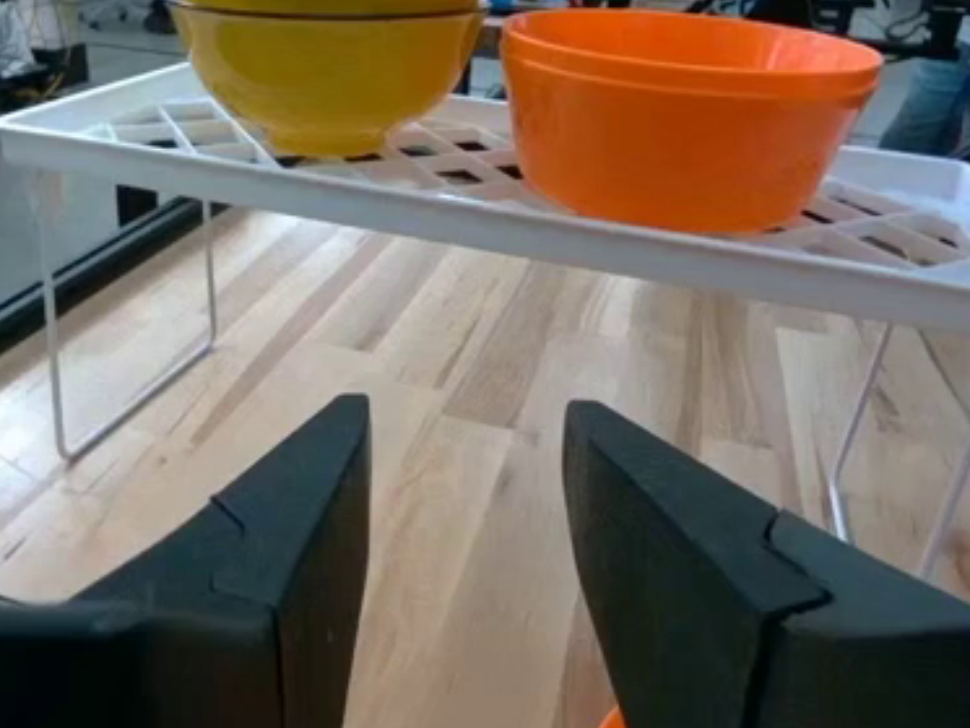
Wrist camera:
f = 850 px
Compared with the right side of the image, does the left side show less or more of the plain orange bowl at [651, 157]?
Less.
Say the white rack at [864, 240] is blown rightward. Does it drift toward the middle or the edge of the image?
The edge.
